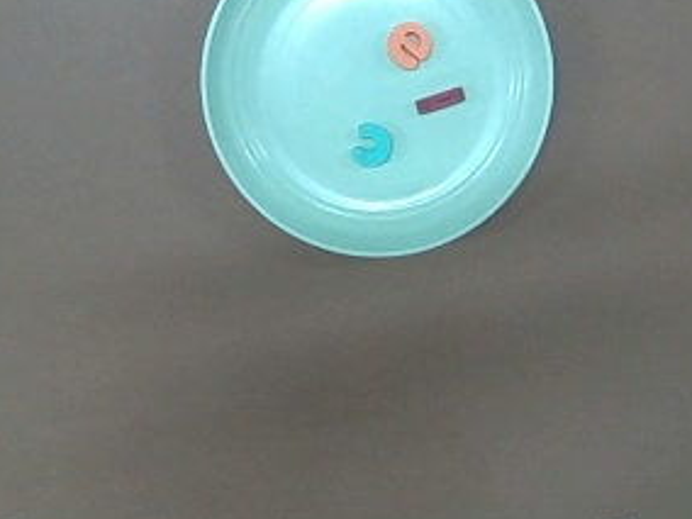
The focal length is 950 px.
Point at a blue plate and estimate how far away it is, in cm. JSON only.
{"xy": [376, 69], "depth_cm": 54.7}
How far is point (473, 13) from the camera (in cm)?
54.1
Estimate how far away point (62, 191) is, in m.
0.565
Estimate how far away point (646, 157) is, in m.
0.564
